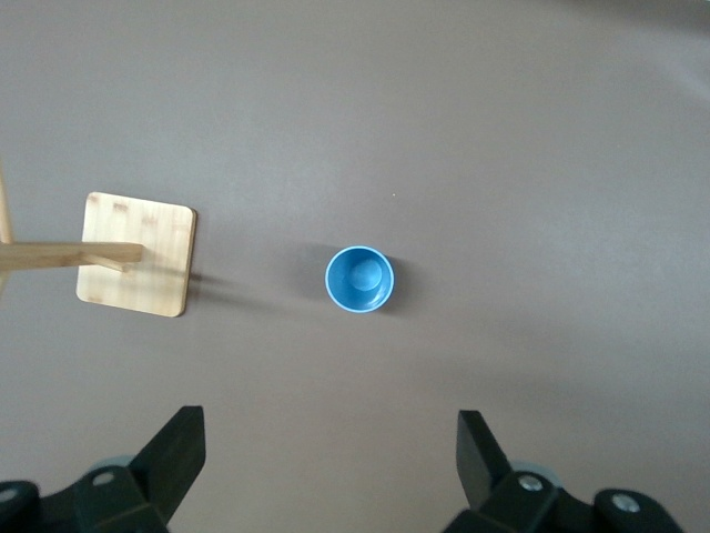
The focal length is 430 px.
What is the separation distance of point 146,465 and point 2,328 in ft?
2.353

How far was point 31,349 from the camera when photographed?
25.39 inches

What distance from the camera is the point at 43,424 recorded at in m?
0.651

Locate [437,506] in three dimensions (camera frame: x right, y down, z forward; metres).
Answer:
(0.115, 0.341, 0.619)

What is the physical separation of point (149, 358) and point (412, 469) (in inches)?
16.47

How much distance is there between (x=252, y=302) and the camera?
61.8 centimetres

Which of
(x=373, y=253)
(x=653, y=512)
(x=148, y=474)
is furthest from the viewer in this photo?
(x=373, y=253)

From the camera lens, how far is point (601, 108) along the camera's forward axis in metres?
0.570

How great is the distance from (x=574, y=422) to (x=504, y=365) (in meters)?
0.127

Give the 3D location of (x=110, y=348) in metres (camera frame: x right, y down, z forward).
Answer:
(-0.370, 0.114, 0.636)

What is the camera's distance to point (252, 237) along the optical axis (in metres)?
0.612

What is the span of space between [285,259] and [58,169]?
0.362 metres

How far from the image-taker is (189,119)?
60.7 cm

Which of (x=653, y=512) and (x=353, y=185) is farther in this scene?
(x=353, y=185)

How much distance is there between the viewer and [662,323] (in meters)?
0.582

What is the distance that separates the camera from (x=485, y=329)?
0.599 metres

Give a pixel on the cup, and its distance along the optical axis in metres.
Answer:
(359, 279), 0.600 metres

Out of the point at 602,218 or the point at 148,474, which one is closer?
the point at 148,474
